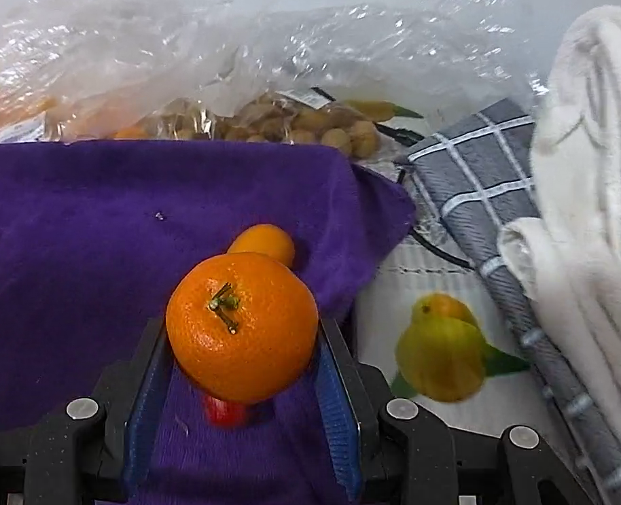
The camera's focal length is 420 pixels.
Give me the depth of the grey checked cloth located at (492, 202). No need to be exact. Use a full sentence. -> From the lens, the grey checked cloth located at (492, 202) is about 23 cm away.
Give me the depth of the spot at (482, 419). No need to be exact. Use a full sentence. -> From the lens, the spot at (482, 419) is about 18 cm away.
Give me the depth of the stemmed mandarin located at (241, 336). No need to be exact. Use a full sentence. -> From the lens, the stemmed mandarin located at (241, 336) is about 10 cm away.
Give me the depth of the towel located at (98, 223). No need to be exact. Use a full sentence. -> From the lens, the towel located at (98, 223) is about 24 cm away.
